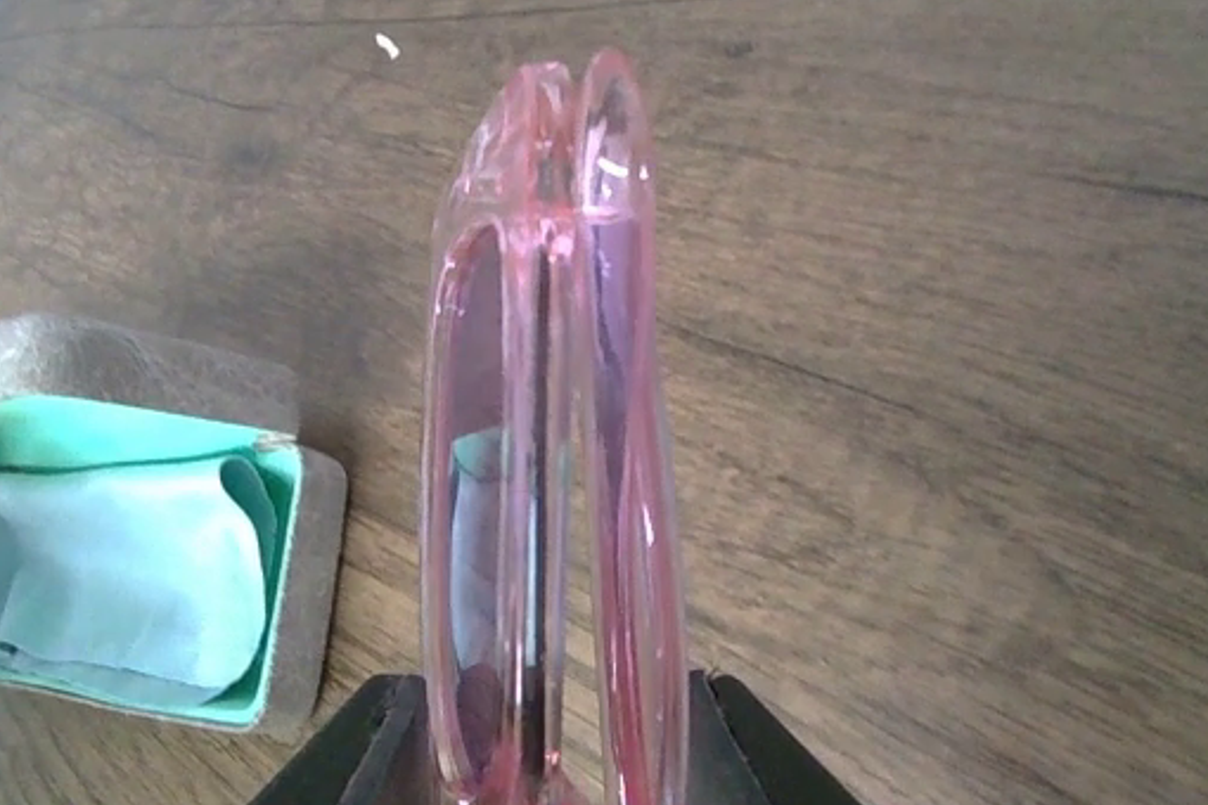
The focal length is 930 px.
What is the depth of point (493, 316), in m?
0.104
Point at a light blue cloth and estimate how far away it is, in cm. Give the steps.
Location: (119, 590)
Endpoints: (111, 467), (111, 699)
Size in pixels = 699 - 467 = 232 px
True size ≈ 6.0 cm
Depth = focal length · true size / size in pixels = 930 · 6.0 / 232 = 24.1 cm
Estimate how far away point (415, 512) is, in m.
0.214
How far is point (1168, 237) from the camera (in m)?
0.138
